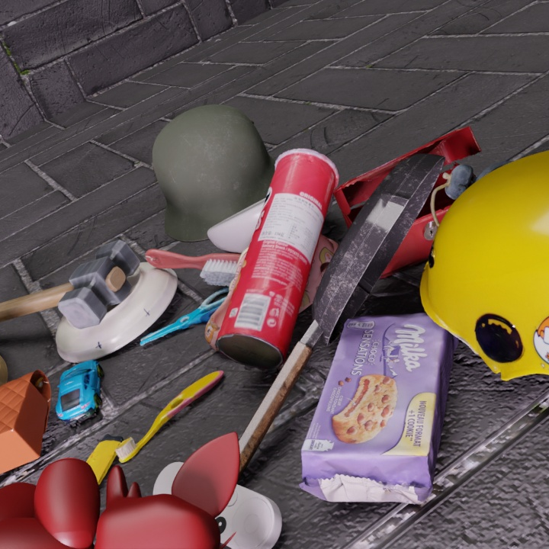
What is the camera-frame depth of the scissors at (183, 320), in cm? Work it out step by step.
Opposite edges: (141, 346), (228, 290)
True size across the line of sight ≈ 12.3 cm
Size in the image = √((228 − 141)² + (346 − 290)²) = 103 px
Focal length ≈ 700 px
Depth = focal length × true size / size in the image = 700 × 12.3 / 103 = 83.6 cm
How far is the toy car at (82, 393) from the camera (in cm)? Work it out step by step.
Opposite edges: (83, 362), (75, 427)
True size across the line of sight ≈ 7.3 cm
Size in the image = √((83 − 75)² + (427 − 362)²) = 65 px
Depth = focal length × true size / size in the image = 700 × 7.3 / 65 = 78.6 cm
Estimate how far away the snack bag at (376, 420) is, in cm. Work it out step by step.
Opposite edges: (376, 315), (376, 503)
True size across the line of sight ≈ 15.0 cm
Size in the image = 503 − 315 = 188 px
Depth = focal length × true size / size in the image = 700 × 15.0 / 188 = 55.9 cm
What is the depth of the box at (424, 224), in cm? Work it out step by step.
Opposite edges: (342, 216), (480, 150)
True size across the line of sight ≈ 17.5 cm
Size in the image = √((480 − 342)² + (216 − 150)²) = 153 px
Depth = focal length × true size / size in the image = 700 × 17.5 / 153 = 80.1 cm
